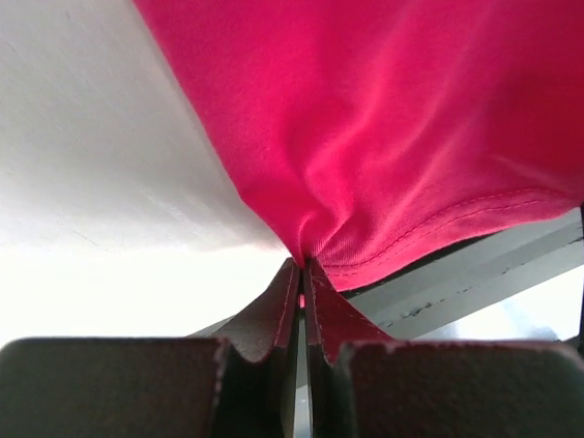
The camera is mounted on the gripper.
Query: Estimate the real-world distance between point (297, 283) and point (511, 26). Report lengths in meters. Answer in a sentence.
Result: Between point (297, 283) and point (511, 26), the distance is 0.090m.
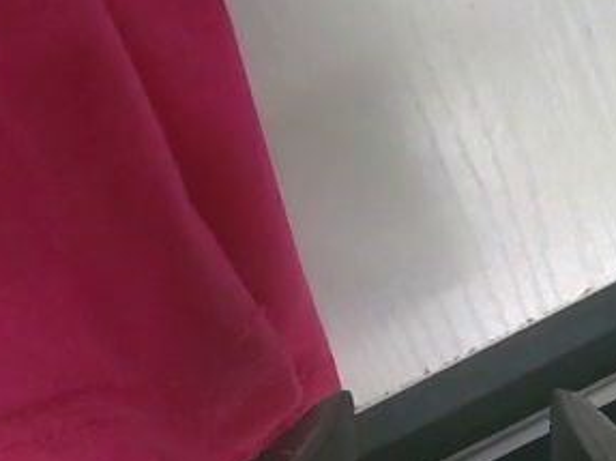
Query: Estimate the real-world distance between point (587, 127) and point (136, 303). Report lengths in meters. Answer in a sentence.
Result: Between point (587, 127) and point (136, 303), the distance is 0.092m.
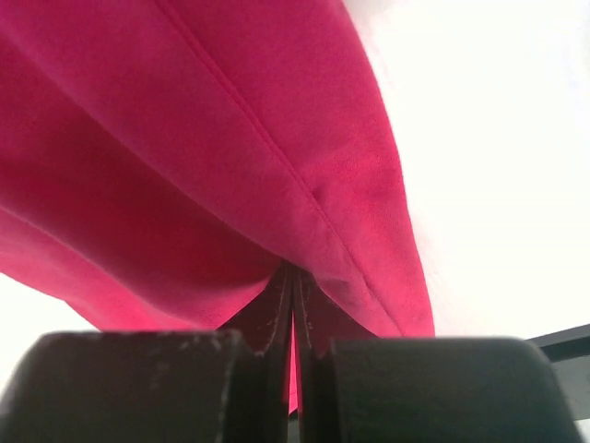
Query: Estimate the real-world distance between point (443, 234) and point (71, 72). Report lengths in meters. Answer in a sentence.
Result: Between point (443, 234) and point (71, 72), the distance is 0.127m.
